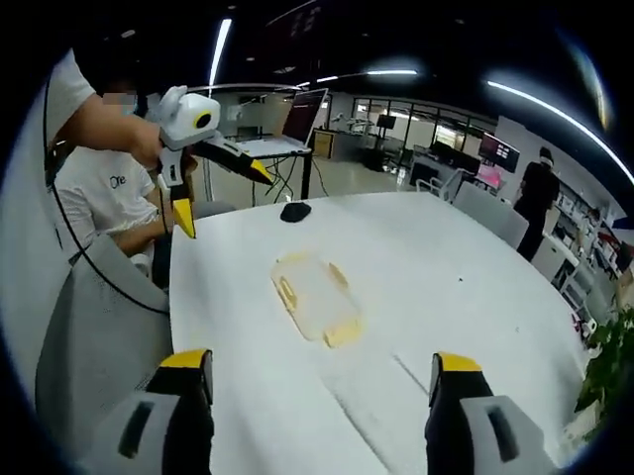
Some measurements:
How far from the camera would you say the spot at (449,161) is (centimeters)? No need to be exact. 343 centimeters.
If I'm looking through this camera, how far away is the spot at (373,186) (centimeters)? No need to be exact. 342 centimeters.
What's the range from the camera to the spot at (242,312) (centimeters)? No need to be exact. 30 centimeters.
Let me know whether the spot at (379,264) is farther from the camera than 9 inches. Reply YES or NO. YES.
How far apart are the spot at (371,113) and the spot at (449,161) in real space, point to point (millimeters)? 2721 millimeters.
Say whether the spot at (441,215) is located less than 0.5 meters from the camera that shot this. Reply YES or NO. NO.
